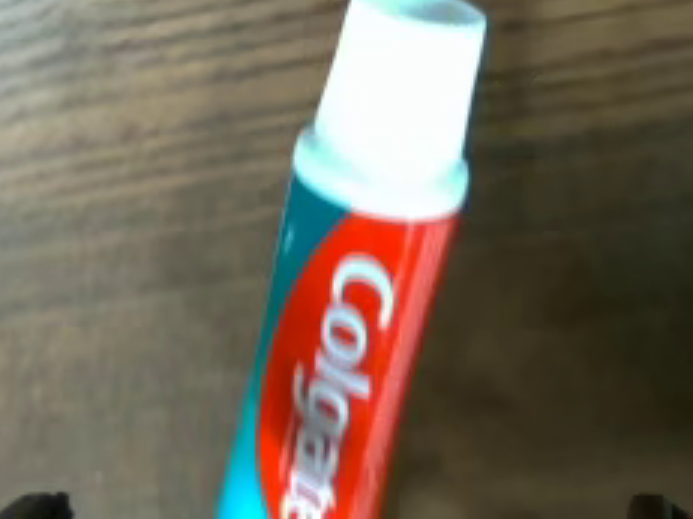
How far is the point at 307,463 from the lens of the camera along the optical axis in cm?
13.3

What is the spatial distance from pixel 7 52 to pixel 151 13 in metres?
0.020

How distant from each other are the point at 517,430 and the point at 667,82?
60mm

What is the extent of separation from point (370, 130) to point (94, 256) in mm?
50

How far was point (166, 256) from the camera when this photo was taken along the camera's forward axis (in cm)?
14.3

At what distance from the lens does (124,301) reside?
0.147 meters

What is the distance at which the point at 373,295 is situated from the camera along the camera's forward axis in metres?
0.122

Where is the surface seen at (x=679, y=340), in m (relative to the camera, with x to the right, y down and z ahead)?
(0.051, 0.012, 0.150)

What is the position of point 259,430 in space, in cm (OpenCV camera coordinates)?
(-1.2, 2.3, 13.4)

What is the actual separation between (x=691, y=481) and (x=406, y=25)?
3.75 inches

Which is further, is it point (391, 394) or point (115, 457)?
point (115, 457)

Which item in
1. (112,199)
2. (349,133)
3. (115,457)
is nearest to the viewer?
(349,133)

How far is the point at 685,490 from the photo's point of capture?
164 mm

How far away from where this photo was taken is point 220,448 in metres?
0.160

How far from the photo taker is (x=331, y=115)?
0.120 metres

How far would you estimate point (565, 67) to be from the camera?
129 mm

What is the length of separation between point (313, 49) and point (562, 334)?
5.8cm

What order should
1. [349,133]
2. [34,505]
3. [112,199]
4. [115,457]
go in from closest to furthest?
[34,505] < [349,133] < [112,199] < [115,457]

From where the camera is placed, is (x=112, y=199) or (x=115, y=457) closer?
(x=112, y=199)

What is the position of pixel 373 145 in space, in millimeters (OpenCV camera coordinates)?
(3, -14, 117)

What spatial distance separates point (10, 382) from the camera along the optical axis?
154mm

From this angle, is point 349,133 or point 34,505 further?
point 349,133
